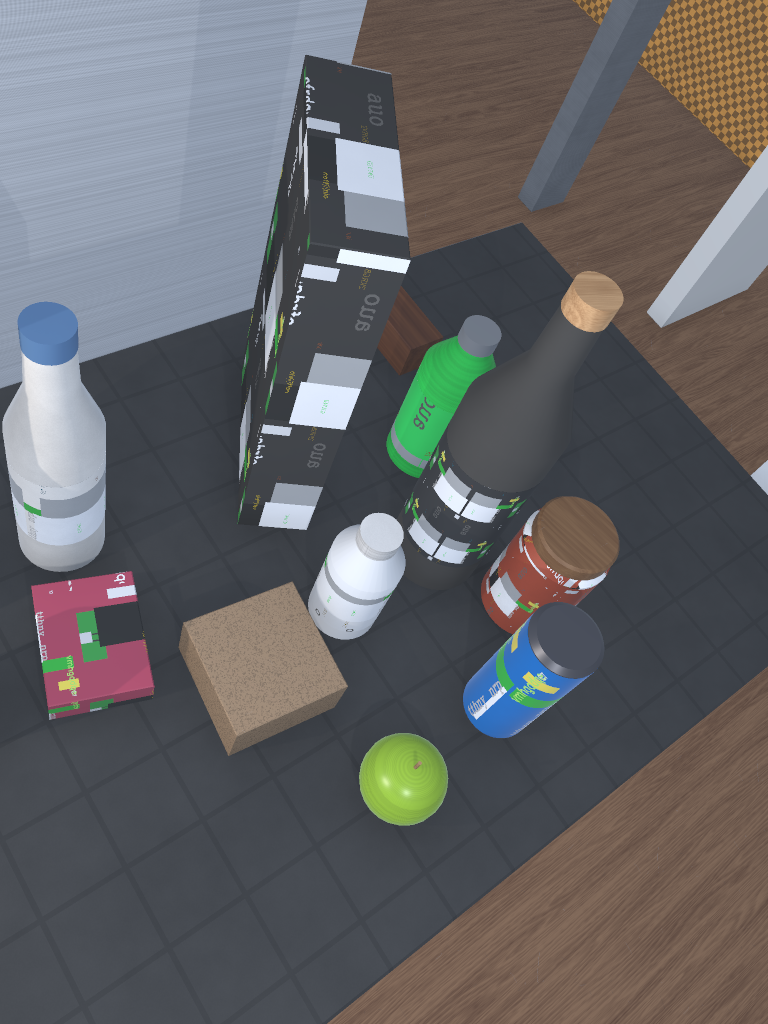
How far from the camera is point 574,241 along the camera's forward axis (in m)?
2.534

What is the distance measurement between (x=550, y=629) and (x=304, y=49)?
834mm

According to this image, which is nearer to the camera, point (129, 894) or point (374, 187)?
point (374, 187)

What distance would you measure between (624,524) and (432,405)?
0.231 m

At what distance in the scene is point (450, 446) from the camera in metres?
0.607

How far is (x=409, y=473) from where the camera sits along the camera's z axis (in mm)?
776

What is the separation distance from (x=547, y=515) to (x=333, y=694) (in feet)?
0.649

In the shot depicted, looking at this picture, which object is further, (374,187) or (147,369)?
(147,369)

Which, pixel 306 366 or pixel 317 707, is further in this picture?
pixel 317 707

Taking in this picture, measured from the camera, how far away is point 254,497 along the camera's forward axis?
26.57 inches

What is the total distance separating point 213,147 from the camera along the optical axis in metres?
1.121

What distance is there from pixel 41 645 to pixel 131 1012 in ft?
0.751

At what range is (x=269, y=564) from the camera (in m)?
0.697

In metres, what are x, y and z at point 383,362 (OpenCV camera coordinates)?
(0.000, -0.139, 0.837)

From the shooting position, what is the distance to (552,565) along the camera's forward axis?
0.635 m

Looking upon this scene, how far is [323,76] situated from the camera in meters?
0.543

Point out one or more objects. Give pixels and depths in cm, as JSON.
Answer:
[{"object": "box", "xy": [92, 644], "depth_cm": 60.1}]

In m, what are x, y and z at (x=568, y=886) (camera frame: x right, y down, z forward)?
(0.326, 0.661, 1.584)
